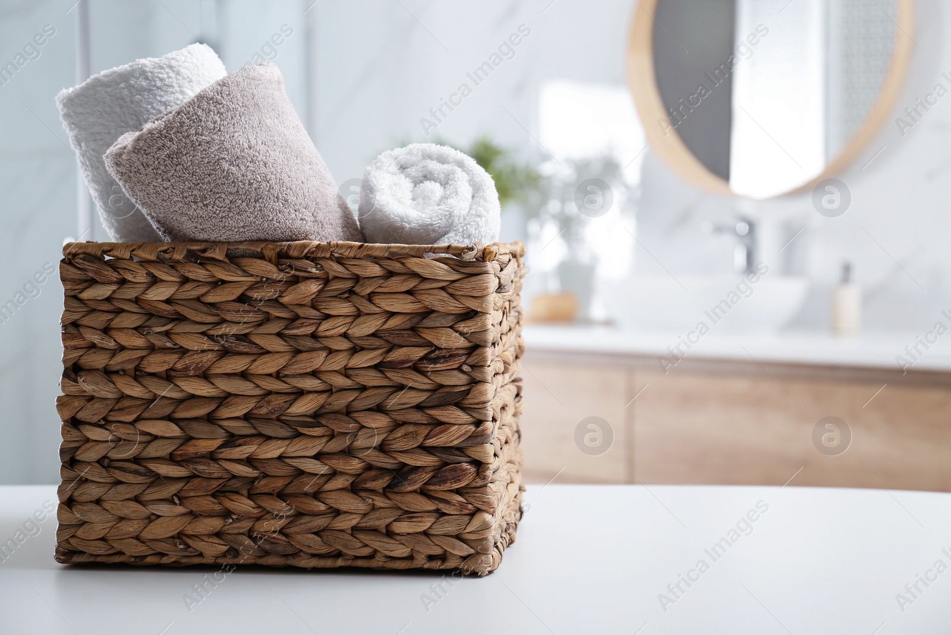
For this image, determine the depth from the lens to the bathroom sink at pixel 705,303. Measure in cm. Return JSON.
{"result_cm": 223.0}
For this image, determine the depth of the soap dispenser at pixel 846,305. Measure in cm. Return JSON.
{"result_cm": 222.2}
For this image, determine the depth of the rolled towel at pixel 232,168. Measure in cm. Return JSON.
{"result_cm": 67.5}
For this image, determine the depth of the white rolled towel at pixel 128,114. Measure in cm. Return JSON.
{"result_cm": 73.3}
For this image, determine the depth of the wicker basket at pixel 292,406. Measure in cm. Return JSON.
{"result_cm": 70.1}
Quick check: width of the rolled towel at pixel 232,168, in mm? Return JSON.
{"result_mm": 123}
